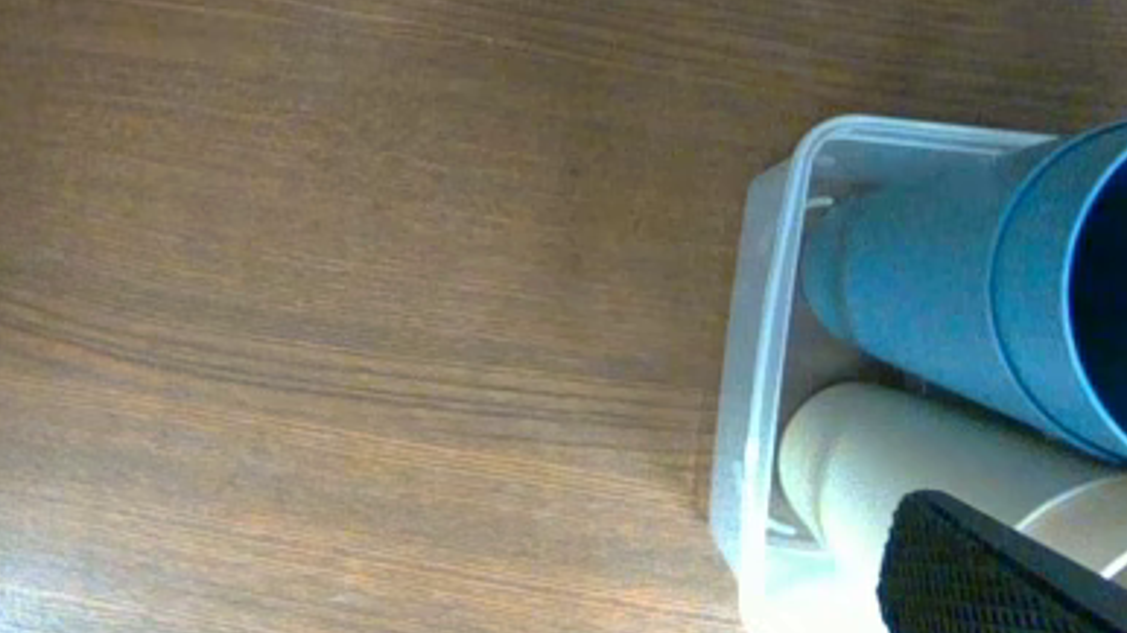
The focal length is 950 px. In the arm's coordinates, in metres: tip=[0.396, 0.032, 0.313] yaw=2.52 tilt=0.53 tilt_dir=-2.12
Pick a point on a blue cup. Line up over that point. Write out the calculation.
Blue cup: pixel (1116, 281)
Spot straight below the gripper: (467, 344)
Offset right in the picture ≈ 0.197 m
Offset up in the picture ≈ 0.029 m
Picture right, in the arm's axes = (cos(yaw), sin(yaw)) = (cos(2.52), sin(2.52)) = (-0.813, 0.582)
Picture up, in the arm's axes = (-sin(yaw), cos(yaw)) = (-0.582, -0.813)
Move = offset right × picture right + offset up × picture up = 0.197 × (-0.813, 0.582) + 0.029 × (-0.582, -0.813) = (-0.177, 0.091) m
Target = tip + move = (0.396, 0.032) + (-0.177, 0.091) = (0.219, 0.123) m
Distance to move = √((-0.177)² + 0.091²) = 0.199 m
Lined up to begin with (within 0.02 m)? 0.199 ≥ 0.02, so no
